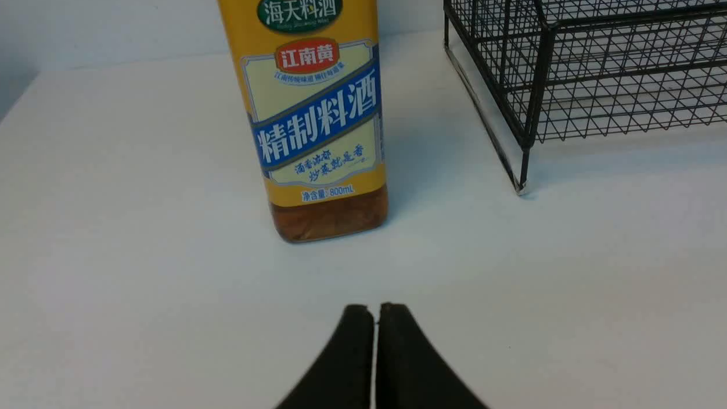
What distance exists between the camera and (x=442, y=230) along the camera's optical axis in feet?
1.10

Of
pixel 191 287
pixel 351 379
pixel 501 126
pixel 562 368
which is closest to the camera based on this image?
pixel 351 379

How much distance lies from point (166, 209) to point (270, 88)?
0.519ft

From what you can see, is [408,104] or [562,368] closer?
[562,368]

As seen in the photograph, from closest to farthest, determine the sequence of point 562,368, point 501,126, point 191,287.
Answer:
point 562,368, point 191,287, point 501,126

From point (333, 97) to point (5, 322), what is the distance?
0.23 metres

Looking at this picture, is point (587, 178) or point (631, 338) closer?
point (631, 338)

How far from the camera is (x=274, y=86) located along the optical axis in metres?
0.26

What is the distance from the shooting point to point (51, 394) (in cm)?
26.4

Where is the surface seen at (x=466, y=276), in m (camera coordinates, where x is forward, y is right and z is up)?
(0.307, 0.060, -0.042)

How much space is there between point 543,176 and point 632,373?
0.511 ft

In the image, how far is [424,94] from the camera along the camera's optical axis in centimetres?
47.1

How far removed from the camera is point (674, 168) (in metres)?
0.37

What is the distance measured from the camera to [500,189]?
1.198ft

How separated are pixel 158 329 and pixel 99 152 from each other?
0.21 metres

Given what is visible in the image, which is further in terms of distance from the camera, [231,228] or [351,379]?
[231,228]

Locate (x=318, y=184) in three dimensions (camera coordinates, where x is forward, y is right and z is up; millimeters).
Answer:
(303, -26, 12)

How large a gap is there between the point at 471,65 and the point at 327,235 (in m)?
0.26

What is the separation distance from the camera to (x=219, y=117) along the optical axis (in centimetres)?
46.4

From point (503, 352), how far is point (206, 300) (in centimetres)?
16.8

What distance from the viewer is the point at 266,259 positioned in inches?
12.88

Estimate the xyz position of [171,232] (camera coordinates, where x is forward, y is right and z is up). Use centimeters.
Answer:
(35.1, -12.9, -1.9)

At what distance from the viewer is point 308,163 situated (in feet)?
0.96
